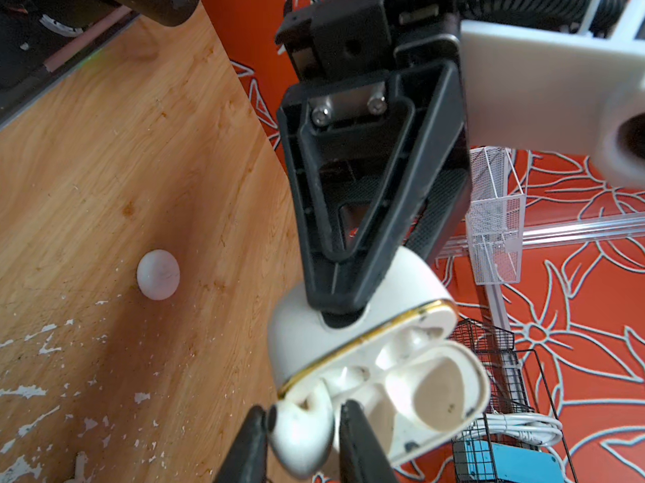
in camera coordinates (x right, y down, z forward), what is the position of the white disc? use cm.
[-15.2, 4.8, 35.6]
